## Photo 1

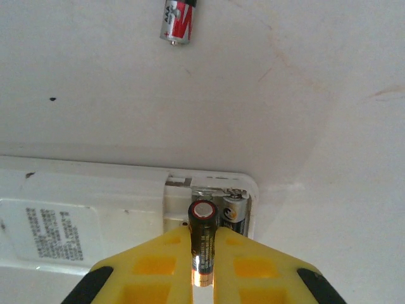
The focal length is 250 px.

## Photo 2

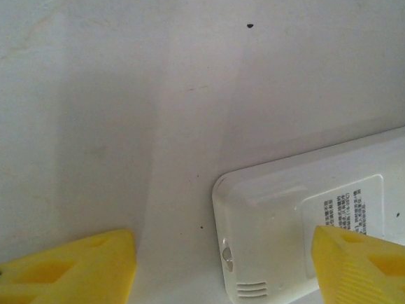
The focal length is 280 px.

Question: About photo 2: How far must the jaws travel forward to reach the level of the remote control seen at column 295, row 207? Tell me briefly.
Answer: That'd be 0.7 cm.

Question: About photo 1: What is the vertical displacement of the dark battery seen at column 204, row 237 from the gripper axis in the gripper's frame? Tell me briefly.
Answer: A correction of 1.0 cm up.

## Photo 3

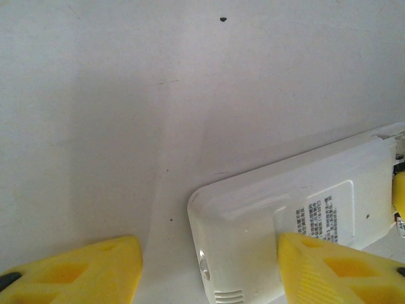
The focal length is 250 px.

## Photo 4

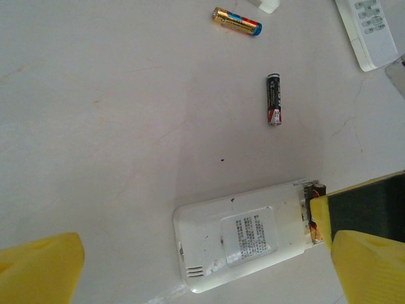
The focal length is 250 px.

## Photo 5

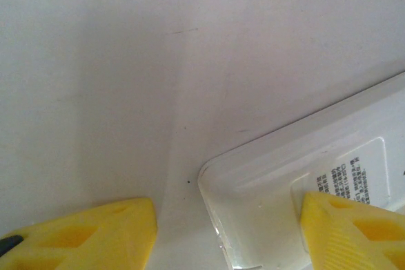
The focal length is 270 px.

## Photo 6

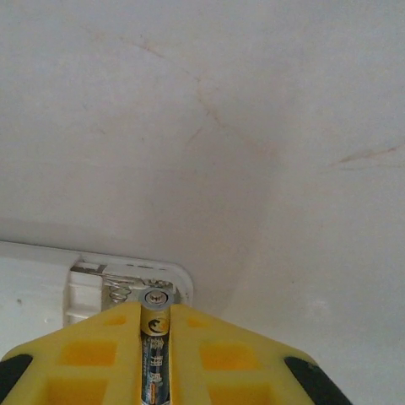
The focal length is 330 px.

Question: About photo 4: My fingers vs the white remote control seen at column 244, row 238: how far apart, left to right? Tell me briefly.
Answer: Should be 2.6 cm to the right.

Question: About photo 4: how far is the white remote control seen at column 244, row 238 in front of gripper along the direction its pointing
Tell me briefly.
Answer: Roughly 5.3 cm.

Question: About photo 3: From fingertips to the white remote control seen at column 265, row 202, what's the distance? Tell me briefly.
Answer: 2.8 cm in a straight line.

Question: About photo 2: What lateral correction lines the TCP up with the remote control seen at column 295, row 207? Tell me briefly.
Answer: That's 2.5 cm to the right.

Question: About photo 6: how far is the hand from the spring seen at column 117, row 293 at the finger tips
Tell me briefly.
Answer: The gap is 1.4 cm.

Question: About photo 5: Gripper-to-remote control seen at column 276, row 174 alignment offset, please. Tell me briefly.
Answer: Slide 1.6 cm to the right and 1.6 cm up.

